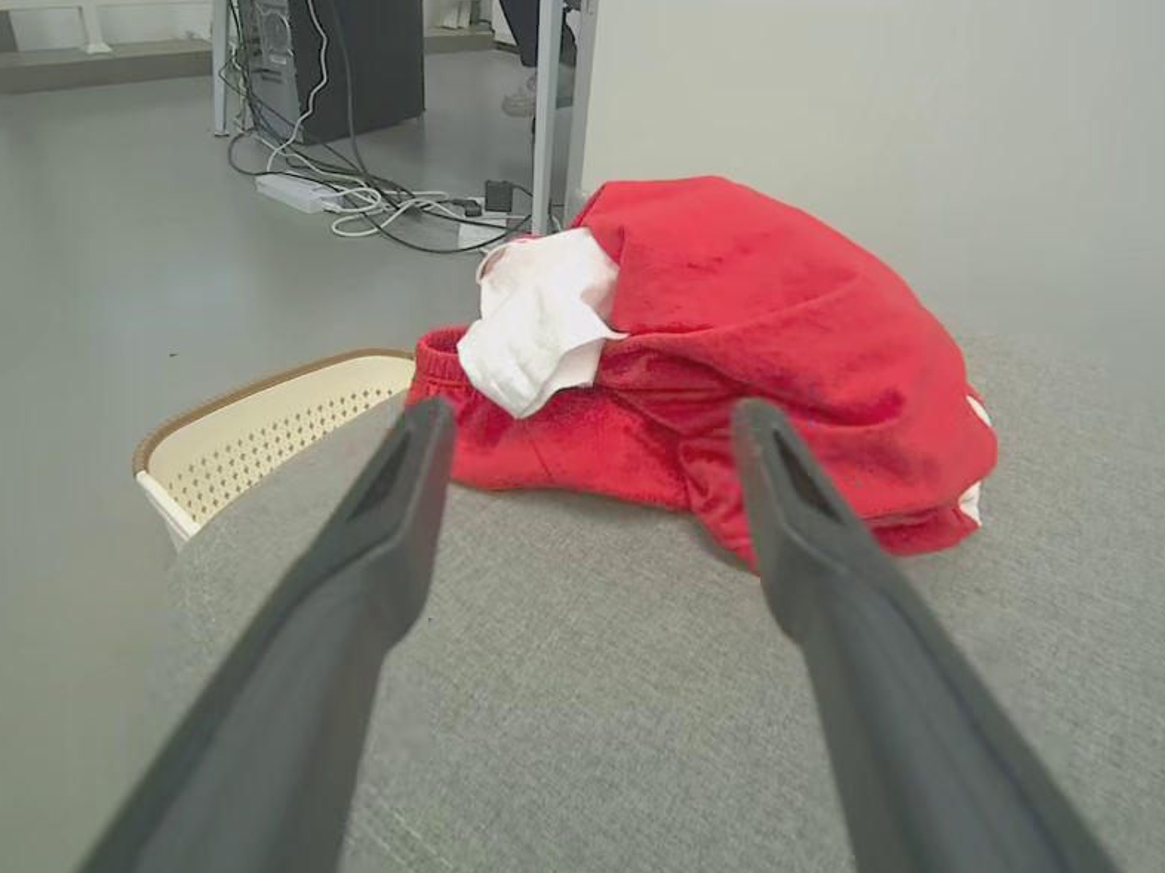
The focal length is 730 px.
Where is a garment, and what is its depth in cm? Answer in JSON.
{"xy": [737, 334], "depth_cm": 24.7}
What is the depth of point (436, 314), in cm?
117.4
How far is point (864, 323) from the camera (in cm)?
24.5
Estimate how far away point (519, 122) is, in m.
2.13
